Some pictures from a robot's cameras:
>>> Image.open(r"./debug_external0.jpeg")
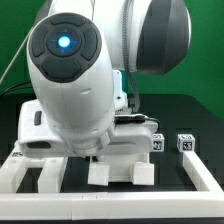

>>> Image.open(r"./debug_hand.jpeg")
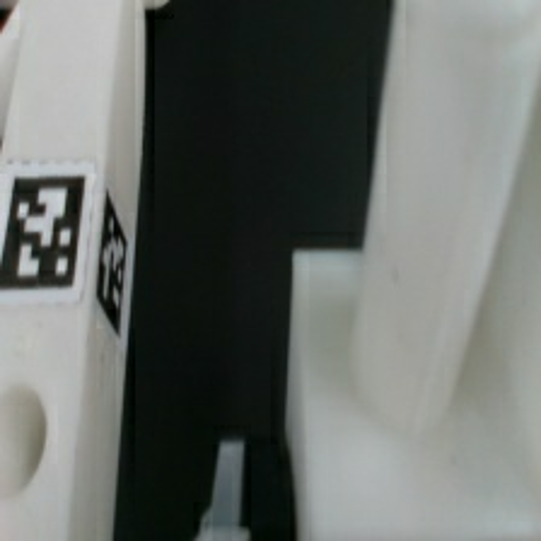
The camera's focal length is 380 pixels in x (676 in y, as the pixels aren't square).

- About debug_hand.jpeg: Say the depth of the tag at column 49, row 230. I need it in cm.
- 10.4cm
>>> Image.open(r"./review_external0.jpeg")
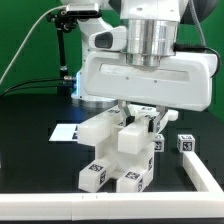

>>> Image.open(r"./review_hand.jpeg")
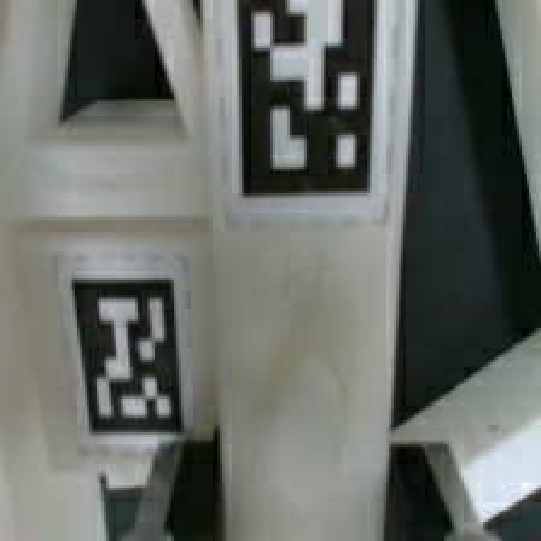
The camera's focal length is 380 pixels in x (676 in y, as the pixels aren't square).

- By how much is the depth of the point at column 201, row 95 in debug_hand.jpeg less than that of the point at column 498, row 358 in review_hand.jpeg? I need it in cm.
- 2.9cm
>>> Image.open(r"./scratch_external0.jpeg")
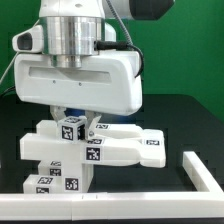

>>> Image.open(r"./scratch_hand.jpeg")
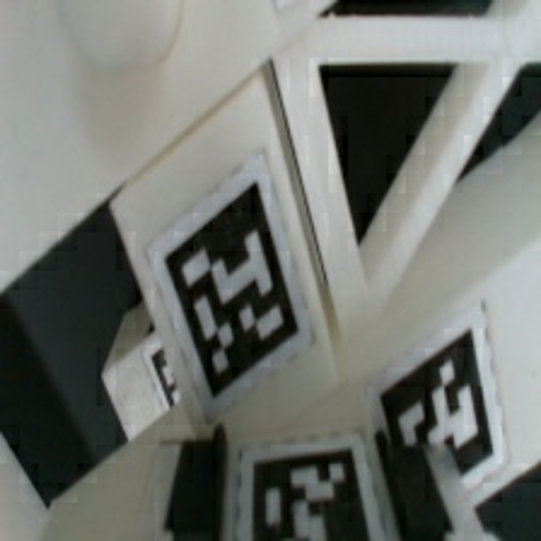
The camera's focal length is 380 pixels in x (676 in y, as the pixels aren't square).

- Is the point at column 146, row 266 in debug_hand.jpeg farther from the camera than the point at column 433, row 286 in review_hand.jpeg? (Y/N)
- N
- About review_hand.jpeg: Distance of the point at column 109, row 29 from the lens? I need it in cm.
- 16.0cm
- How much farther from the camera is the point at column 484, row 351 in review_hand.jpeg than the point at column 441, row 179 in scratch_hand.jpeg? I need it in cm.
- 10.6cm
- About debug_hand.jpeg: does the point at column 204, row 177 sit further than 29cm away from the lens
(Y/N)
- N
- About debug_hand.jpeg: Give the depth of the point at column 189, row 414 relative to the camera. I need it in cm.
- 12.2cm
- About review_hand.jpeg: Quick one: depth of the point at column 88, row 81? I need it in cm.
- 16.5cm
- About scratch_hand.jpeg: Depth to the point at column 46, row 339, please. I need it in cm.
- 17.9cm
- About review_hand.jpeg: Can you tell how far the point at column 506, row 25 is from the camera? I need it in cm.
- 14.8cm
